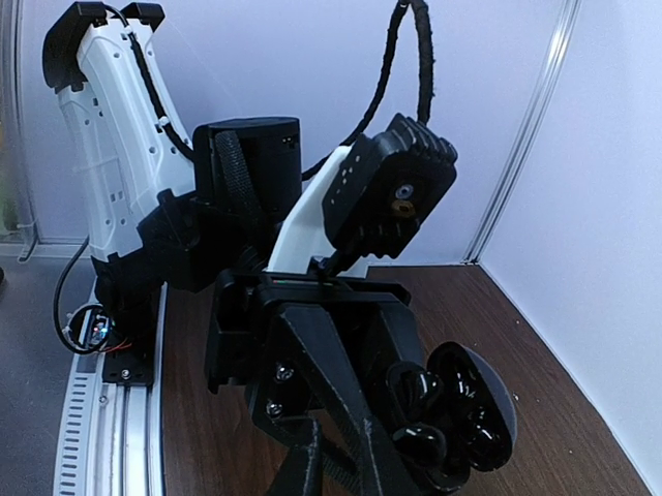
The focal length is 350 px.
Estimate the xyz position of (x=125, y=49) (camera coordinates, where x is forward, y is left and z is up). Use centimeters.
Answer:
(22.0, 17.2, 16.1)

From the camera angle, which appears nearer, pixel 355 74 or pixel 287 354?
pixel 287 354

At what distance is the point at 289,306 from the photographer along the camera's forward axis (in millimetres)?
131

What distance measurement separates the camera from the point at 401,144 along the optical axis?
0.357 ft

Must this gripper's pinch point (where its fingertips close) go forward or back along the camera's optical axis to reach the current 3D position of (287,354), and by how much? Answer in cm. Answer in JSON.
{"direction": "forward", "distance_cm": 3.4}

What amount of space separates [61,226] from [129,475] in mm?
468

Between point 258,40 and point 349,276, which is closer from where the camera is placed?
point 349,276

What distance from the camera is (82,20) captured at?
19.3cm

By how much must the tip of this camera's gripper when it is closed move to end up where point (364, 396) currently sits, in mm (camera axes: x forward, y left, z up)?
(20, -8, 3)

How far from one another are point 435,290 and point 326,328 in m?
0.605

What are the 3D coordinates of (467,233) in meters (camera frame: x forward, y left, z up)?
(0.847, -0.331, 0.033)

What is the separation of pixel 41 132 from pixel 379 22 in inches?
23.09

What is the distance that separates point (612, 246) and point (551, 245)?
152mm

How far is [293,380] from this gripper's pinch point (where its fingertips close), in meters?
0.043

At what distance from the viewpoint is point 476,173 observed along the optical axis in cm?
74.6

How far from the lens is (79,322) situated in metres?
0.411

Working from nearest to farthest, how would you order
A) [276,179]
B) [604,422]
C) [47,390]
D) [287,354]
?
[287,354] < [276,179] < [47,390] < [604,422]

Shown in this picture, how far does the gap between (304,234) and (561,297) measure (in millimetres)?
689

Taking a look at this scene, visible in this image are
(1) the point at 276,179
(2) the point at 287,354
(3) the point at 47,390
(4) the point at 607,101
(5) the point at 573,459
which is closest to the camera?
(2) the point at 287,354

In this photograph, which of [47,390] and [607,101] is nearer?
[47,390]

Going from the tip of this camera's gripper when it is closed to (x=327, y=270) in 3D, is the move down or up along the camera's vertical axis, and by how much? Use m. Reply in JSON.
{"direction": "up", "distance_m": 0.043}

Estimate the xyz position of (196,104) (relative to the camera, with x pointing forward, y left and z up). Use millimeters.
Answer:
(489, 219, 220)

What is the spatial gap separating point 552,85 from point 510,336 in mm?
563

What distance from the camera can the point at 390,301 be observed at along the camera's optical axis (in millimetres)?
159

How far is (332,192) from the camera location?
133mm

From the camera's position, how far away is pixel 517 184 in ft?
2.473

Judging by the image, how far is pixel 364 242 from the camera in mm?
134
